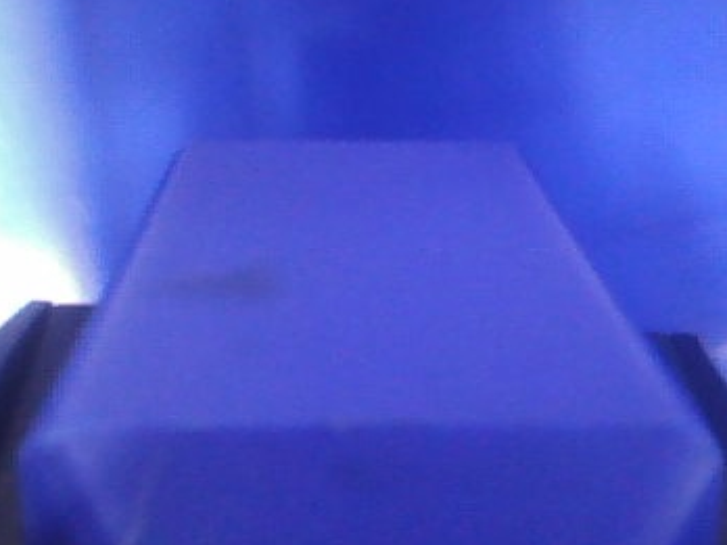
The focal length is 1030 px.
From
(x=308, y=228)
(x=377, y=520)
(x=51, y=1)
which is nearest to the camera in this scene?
(x=377, y=520)

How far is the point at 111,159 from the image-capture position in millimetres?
235

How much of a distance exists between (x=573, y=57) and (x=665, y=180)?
0.036 metres

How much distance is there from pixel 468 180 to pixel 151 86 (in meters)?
0.149

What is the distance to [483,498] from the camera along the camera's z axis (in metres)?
0.067

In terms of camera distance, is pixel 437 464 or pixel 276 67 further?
pixel 276 67

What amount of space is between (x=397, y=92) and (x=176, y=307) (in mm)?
167

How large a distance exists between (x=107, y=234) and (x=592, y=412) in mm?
179

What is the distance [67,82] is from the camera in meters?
0.237

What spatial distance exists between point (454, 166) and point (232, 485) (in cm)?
5.4

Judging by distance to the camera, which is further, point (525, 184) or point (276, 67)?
point (276, 67)

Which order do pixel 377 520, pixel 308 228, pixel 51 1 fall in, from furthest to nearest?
pixel 51 1 > pixel 308 228 > pixel 377 520

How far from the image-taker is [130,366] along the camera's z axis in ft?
0.243

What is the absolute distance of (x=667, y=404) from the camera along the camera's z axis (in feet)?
0.235

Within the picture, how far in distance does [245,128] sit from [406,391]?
17.5 centimetres

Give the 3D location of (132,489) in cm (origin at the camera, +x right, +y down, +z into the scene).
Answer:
(-1.4, 1.3, 6.5)

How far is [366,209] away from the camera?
10.1 cm

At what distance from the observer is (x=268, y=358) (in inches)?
2.98

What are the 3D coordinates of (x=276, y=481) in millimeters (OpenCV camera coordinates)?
(-5, 13, 66)

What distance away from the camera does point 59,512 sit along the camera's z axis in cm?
6.6

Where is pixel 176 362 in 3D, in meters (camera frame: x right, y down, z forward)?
(-0.013, 0.006, 0.075)

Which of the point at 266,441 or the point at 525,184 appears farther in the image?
the point at 525,184

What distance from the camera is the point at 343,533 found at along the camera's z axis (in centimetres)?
6.4
